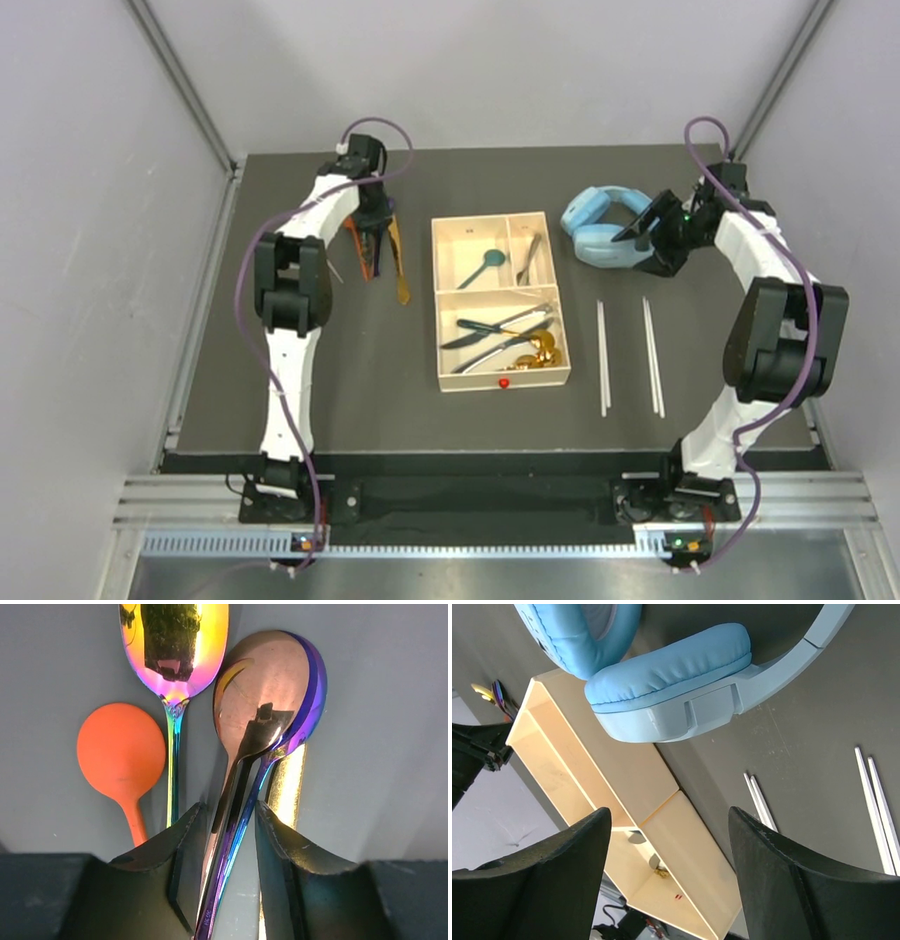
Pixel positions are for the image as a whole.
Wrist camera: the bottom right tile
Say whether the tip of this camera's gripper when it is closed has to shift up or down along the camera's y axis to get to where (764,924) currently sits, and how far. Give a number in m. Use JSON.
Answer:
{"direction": "down", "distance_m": 0.030}

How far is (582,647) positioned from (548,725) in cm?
15.7

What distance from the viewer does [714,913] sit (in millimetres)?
307

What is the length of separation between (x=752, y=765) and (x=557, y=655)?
0.17 m

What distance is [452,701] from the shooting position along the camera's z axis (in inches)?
30.47

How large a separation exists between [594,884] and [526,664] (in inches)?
15.72

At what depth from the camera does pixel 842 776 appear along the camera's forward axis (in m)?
0.19

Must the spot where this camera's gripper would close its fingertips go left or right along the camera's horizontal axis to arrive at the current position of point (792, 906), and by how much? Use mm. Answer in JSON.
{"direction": "right", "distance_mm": 33}

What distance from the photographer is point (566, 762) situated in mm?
314

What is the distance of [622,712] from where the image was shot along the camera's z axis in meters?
0.15

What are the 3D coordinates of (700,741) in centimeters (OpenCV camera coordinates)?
(2.3, -3.1, 25.8)

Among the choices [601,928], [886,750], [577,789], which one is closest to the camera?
[886,750]

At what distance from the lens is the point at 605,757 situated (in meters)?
0.26

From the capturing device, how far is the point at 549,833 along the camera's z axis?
2.944 ft

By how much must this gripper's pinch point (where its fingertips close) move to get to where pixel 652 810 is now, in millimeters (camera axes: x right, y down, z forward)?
(-20, 17, 134)

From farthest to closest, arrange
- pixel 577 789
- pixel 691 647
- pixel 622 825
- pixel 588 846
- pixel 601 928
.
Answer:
pixel 601 928 → pixel 577 789 → pixel 622 825 → pixel 691 647 → pixel 588 846

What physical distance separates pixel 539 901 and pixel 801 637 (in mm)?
180

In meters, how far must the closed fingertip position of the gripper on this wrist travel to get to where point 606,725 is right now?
0.08

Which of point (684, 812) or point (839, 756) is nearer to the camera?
point (839, 756)

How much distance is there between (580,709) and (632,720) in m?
0.13

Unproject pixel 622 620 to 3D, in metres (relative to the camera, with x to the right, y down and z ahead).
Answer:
(-0.040, -0.115, 0.203)

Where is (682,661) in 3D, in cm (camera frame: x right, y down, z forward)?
(0.3, -5.2, 12.7)

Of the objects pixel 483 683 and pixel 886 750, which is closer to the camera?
pixel 886 750

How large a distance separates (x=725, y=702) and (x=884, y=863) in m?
0.18

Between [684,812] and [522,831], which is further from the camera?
[522,831]

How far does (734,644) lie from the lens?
0.13m

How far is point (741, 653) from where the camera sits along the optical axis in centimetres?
13.8
